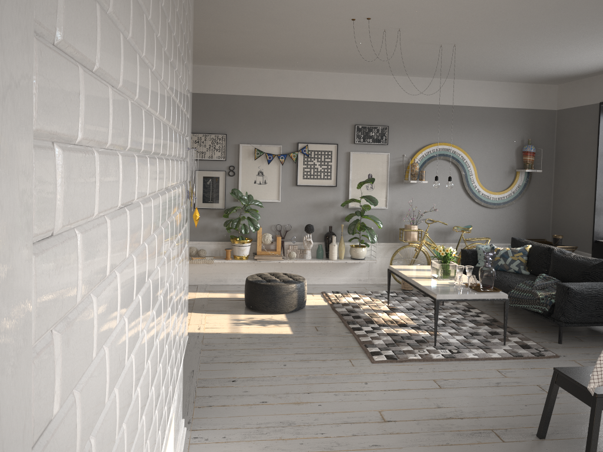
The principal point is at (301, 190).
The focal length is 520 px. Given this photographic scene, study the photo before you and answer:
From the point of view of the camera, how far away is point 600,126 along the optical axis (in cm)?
688

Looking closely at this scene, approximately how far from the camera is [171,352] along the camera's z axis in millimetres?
2187

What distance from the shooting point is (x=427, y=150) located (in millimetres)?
7541

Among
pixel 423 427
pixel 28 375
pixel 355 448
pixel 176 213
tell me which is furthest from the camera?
pixel 423 427

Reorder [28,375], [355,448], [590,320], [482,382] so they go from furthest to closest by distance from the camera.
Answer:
[590,320], [482,382], [355,448], [28,375]

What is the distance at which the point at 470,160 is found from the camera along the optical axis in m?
7.64

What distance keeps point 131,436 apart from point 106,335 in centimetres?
43

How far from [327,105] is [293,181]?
1174 millimetres

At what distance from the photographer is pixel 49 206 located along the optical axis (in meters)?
0.63

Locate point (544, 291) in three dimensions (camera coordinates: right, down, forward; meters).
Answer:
(2.51, 1.05, 5.39)

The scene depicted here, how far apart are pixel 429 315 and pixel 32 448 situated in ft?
18.7

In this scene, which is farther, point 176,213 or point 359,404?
point 359,404

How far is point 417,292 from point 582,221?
2.53 m

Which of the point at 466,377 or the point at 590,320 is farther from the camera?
the point at 590,320

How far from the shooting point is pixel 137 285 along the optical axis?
1274 millimetres

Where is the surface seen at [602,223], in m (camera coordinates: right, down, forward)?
(4.02, 0.44, 6.96)

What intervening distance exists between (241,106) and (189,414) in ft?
15.0

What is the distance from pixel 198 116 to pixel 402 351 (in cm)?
415

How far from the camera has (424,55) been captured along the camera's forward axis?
6055 mm

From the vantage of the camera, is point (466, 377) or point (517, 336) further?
point (517, 336)

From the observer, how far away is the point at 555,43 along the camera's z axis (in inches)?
210

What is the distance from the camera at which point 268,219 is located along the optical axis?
23.9 feet

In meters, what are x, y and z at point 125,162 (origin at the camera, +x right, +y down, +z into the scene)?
(-0.37, -0.06, 1.09)
